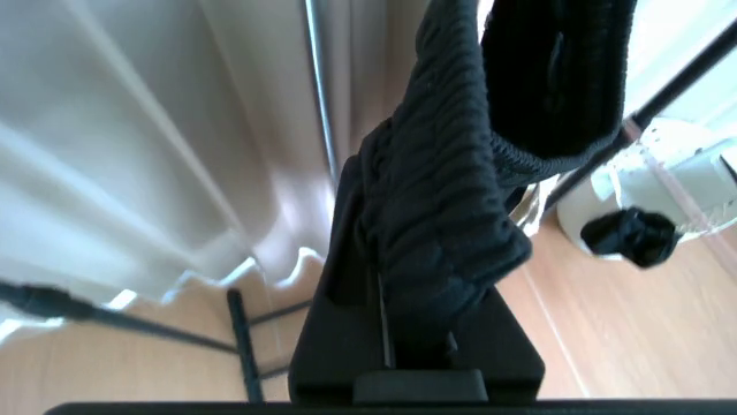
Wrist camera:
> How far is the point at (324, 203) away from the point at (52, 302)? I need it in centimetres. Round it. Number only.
57
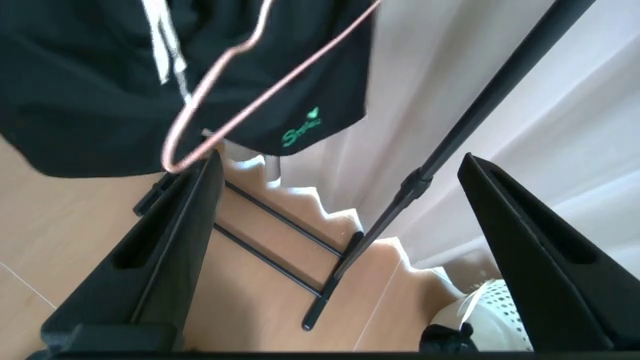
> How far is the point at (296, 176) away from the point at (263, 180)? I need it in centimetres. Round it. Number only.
22
